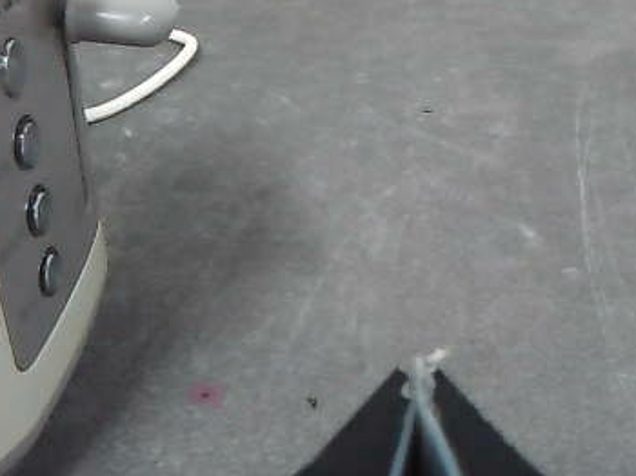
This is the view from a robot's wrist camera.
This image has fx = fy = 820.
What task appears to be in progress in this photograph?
The gripper may be preparing to operate the device at the left, although the exact task is not clear.
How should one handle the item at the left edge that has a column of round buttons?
It should be steadied by its casing, with care taken not to press the buttons accidentally.
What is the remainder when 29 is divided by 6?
The remainder is 5.
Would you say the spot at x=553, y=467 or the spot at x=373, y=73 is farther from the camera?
spot at x=373, y=73
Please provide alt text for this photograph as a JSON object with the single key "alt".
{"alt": "A gripper above a scuffed grey surface, with part of a device with round buttons at the left"}
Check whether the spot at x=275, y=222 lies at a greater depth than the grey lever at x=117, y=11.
Yes
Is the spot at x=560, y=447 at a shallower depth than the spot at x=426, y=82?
Yes
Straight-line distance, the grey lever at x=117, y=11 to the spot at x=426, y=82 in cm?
32.1
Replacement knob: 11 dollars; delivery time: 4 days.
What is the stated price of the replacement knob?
11 dollars
